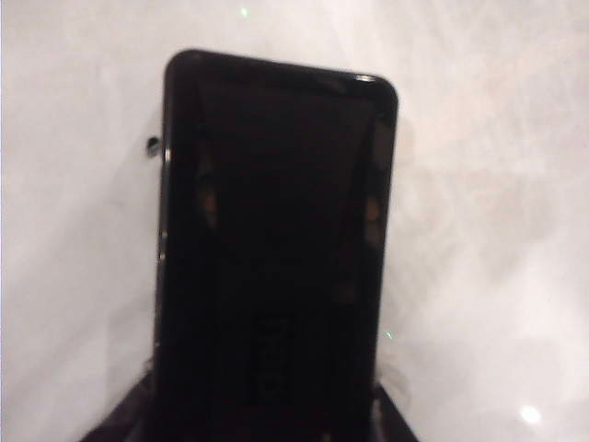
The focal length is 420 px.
| the black eraser at (275, 248) to point (322, 317) dist | 1.9 cm |
| Distance (point (381, 406), point (229, 295)) | 4.0 cm |
| point (320, 358) distance to camera | 9.3 cm |
